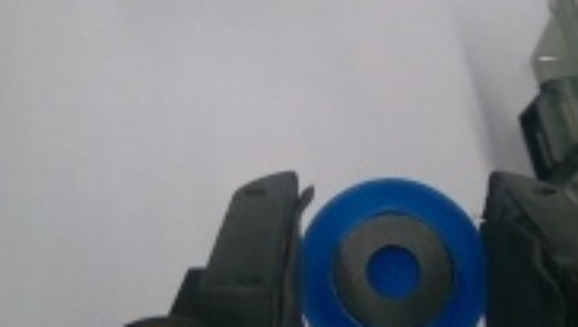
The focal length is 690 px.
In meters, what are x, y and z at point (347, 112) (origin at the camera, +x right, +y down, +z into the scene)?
(0.020, -0.016, 0.226)

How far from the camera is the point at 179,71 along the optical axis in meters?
0.234

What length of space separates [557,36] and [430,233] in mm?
132

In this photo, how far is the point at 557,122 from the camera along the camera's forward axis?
19.1cm

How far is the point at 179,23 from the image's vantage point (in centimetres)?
24.2

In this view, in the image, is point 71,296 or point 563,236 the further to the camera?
point 71,296

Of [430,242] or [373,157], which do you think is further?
[373,157]

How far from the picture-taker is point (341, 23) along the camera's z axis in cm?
24.0

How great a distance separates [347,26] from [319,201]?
0.065 metres

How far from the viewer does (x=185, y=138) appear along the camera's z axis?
22.4 centimetres

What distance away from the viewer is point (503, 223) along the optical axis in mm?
85

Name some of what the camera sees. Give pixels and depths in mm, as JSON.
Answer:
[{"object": "blue disc", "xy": [392, 274], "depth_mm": 88}]

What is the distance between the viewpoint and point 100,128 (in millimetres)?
226

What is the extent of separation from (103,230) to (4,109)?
5.5 cm

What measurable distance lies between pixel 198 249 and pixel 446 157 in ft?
0.270

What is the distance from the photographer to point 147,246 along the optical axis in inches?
8.25

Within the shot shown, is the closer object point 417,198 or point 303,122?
point 417,198

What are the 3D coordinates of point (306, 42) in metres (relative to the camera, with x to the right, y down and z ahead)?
(0.006, -0.041, 0.237)
